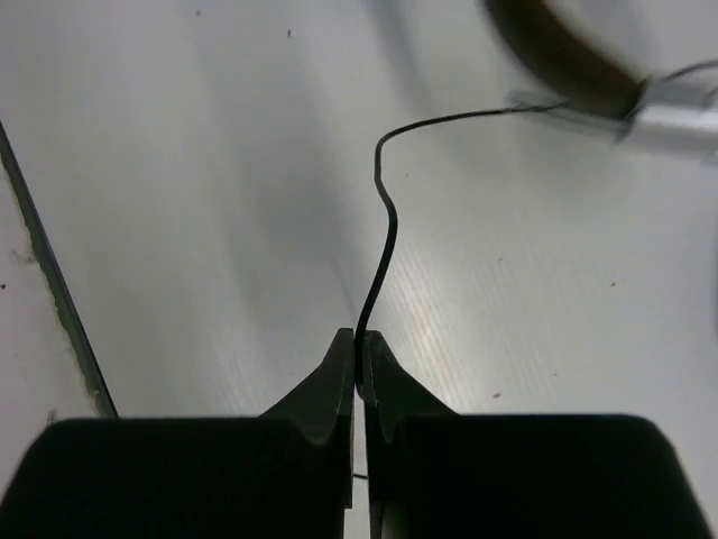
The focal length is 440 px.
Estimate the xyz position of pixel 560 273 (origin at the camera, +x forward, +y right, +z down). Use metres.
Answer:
(0.303, 0.133, -0.001)

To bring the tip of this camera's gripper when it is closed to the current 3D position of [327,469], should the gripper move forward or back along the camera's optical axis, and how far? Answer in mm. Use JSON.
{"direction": "back", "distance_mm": 101}

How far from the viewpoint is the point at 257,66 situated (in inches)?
11.59

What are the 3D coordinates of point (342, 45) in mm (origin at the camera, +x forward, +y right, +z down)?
(294, -16, -154)

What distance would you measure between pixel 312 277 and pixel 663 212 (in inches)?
9.68

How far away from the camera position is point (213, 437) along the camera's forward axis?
33 mm

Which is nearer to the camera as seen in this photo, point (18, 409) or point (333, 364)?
point (333, 364)

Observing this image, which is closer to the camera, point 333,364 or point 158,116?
point 333,364

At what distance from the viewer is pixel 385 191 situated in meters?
0.300

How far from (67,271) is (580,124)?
0.364m

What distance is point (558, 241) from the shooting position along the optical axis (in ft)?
0.991

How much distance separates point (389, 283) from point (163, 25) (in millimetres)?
231

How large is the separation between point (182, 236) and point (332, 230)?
4.03 inches

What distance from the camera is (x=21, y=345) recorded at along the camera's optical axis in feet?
0.968

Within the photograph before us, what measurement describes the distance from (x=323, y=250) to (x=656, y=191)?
0.233 metres

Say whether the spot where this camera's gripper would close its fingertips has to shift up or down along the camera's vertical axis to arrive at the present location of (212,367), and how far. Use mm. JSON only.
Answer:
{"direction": "down", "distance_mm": 42}

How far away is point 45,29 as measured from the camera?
0.956 ft

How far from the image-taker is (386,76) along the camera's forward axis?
0.296 meters

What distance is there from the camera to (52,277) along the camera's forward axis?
0.298m

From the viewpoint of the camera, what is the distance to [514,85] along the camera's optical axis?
29.6 centimetres

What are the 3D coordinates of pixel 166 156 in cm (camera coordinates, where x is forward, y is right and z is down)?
(29.7, -13.6, -8.0)

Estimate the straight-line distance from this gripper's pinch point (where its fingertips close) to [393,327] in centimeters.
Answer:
15.7

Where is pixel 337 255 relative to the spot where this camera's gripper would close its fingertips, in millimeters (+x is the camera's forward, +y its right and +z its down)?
(152, -18, -35)

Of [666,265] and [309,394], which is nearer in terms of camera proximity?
[309,394]

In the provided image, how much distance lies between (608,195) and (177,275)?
0.984 ft
